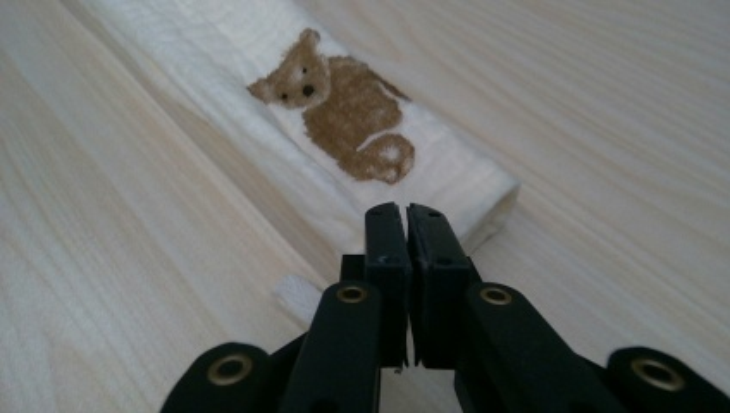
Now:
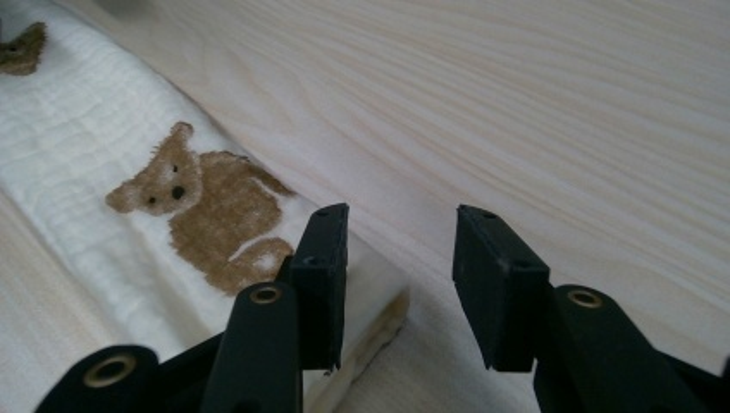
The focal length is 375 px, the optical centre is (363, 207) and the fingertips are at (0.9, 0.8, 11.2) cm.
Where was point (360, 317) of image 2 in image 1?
[472, 211]
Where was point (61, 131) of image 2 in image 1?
[200, 29]
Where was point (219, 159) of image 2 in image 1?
[345, 63]
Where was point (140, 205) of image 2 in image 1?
[275, 99]
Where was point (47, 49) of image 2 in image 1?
out of view
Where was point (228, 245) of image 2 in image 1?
[355, 137]
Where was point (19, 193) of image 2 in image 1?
[172, 65]
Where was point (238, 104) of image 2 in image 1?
[348, 29]
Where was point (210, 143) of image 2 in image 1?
[337, 49]
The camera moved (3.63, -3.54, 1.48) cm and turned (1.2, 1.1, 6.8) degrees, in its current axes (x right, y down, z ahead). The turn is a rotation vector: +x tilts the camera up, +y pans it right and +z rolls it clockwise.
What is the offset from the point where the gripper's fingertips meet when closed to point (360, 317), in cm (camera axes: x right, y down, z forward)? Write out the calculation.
In image 1: (472, 211)
Lens distortion: small
With the camera's turn undone = (472, 211) rotated by (-1.2, -1.1, -6.8) degrees = (464, 206)
Shift in y = 206 − 317 = -111 px
Pixels from centre = 206 − 207 = -1 px
Depth = (focal length × move down − pixels from centre × move ahead) / shift = (375 × (-3.54) − (-1) × 1.48) / (-111) = (-1327.5 − (-1.48)) / (-111) = -1326.02 / (-111) = 11.9 cm
Right of the camera = (x − centre x) × depth / focal length = (360 − 363) × 11.9 / 375 = -0.1 cm
Down from the camera = (y − centre y) × depth / focal length = (317 − 207) × 11.9 / 375 = 3.5 cm
Offset = (right, down, depth) − fingertips = (-0.1, 3.5, 11.9) − (0.9, 0.8, 11.2) = (-1.0, 2.7, 0.7) cm
Would closing now pinch that exact spot? no
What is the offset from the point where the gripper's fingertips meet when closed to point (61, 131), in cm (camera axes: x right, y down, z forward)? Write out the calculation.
In image 1: (200, 29)
Lens distortion: small
With the camera's turn undone = (200, 29) rotated by (-1.2, -1.1, -6.8) degrees = (173, 58)
Shift in x = 173 − 61 = 112 px
Pixels from centre = 173 − 363 = -190 px
Depth = (focal length × move right − pixels from centre × move ahead) / shift = (375 × 3.63 − (-190) × 1.48) / 112 = (1361.25 − (-281.2)) / 112 = 1642.45 / 112 = 14.7 cm
Right of the camera = (x − centre x) × depth / focal length = (61 − 363) × 14.7 / 375 = -11.8 cm
Down from the camera = (y − centre y) × depth / focal length = (131 − 207) × 14.7 / 375 = -3.0 cm
Offset = (right, down, depth) − fingertips = (-11.8, -3.0, 14.7) − (0.9, 0.8, 11.2) = (-12.7, -3.8, 3.5) cm
Would closing now pinch that exact spot? no
